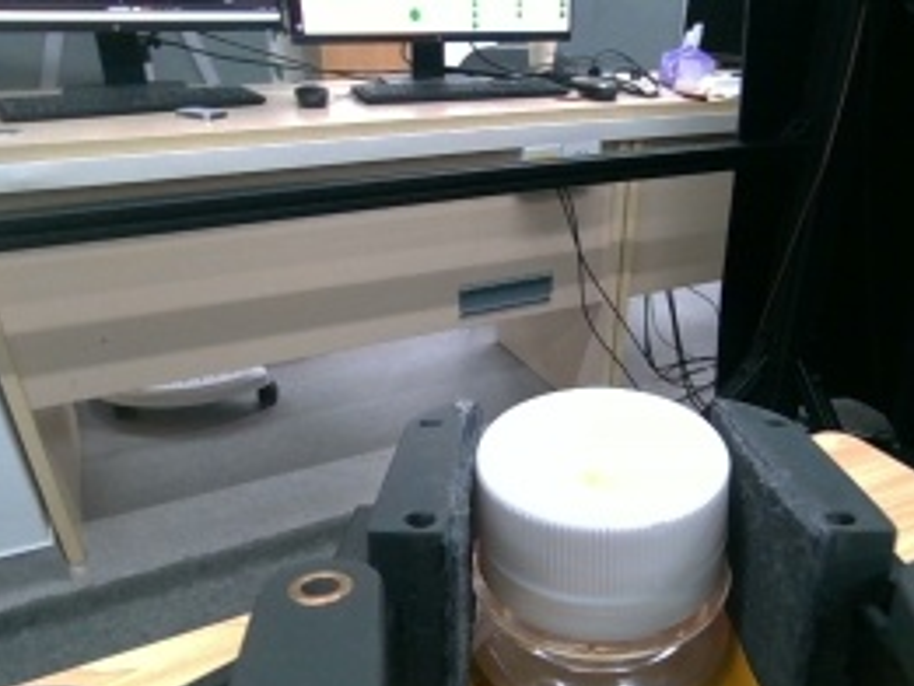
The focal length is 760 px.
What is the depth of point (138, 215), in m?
0.902
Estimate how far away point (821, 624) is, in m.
0.075
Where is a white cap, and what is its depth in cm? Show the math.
Position in the image: (604, 463)
Opposite edges: (478, 516), (723, 516)
Size in pixels = 723 - 478 = 245 px
True size ~ 2.8 cm
Distance = focal length * true size / size in pixels = 760 * 2.8 / 245 = 8.7 cm
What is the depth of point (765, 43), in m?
1.272
